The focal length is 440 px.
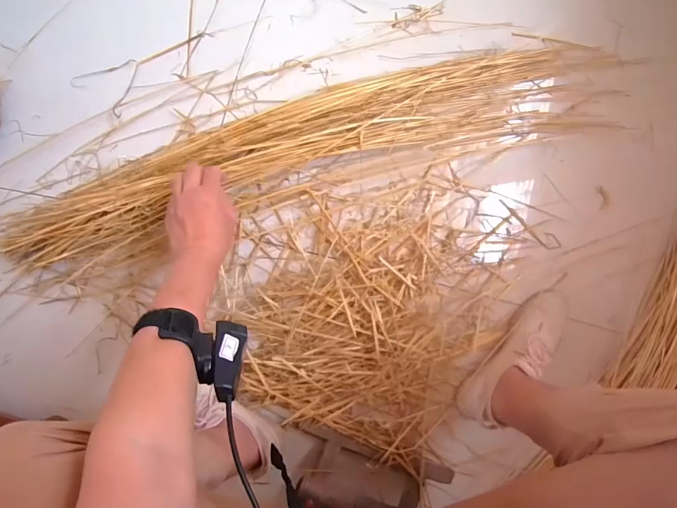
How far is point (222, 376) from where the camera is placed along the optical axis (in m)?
0.35

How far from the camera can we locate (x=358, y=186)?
0.60 m

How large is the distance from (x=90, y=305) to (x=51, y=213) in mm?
157

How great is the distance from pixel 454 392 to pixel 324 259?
0.29 m

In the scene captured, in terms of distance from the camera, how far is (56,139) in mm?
572

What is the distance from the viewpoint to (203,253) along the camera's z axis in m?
0.43

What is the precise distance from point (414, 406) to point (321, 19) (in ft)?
1.99

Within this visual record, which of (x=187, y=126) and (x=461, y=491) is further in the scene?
(x=461, y=491)

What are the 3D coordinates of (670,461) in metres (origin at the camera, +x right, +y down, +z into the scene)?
(0.249, 0.149, 0.227)

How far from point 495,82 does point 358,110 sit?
21.9cm

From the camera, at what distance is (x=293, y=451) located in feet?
2.07

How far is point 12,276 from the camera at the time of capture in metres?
0.57

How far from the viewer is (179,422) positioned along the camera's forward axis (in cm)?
28.6

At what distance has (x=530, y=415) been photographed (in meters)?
0.44

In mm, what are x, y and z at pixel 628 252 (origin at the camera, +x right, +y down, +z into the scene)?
(502, -17, 637)

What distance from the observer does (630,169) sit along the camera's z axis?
630 millimetres

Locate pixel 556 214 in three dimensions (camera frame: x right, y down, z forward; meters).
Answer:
(0.343, -0.071, 0.629)

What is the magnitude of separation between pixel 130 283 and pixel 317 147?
1.088ft

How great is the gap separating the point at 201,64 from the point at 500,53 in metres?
0.45
